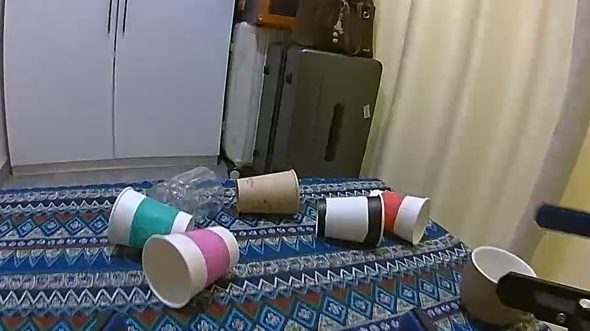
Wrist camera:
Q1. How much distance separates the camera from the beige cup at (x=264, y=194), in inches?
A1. 21.8 inches

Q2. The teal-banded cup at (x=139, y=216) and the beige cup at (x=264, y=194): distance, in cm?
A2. 19.7 centimeters

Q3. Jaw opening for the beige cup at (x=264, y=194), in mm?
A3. 57 millimeters

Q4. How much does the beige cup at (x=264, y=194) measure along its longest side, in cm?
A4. 9.1 centimeters

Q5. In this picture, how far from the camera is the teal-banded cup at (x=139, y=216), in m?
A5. 0.428 meters

